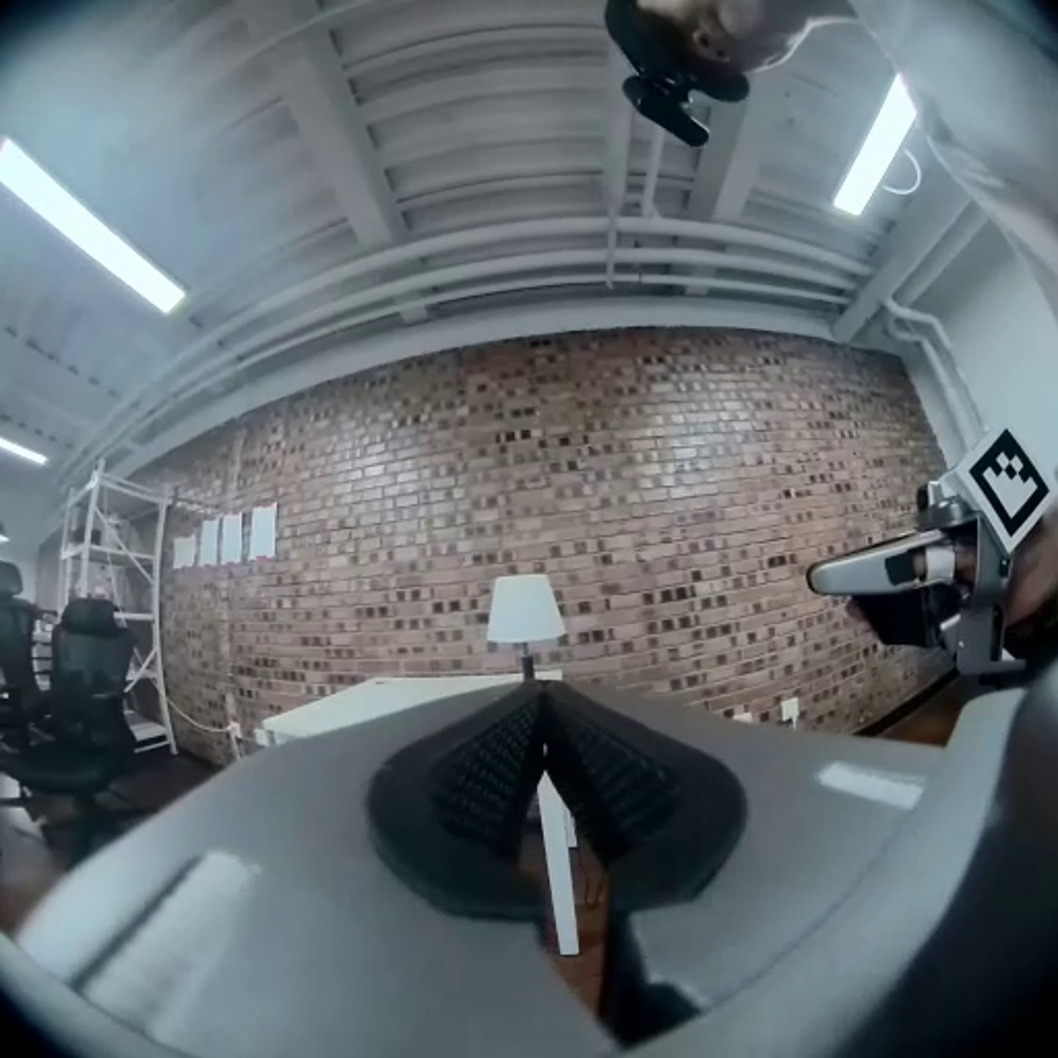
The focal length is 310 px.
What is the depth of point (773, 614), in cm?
115.8
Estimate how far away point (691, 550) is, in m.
1.240
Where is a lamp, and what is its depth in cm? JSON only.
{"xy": [525, 614], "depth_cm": 77.0}
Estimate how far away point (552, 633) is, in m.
0.772
